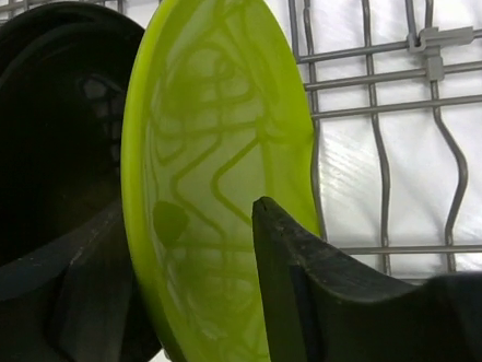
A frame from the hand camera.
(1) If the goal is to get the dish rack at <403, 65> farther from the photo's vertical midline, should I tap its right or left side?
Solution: Left.
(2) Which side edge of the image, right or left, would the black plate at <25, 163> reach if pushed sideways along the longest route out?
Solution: Right.
